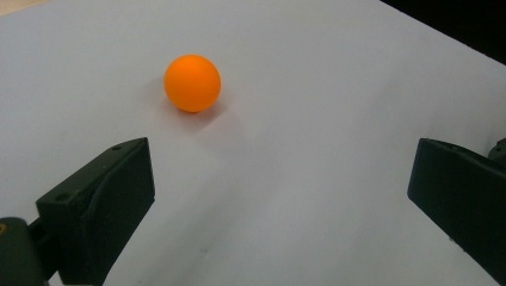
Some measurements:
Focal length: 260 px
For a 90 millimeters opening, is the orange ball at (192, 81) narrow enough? yes
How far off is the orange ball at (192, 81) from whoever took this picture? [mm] 175 millimeters
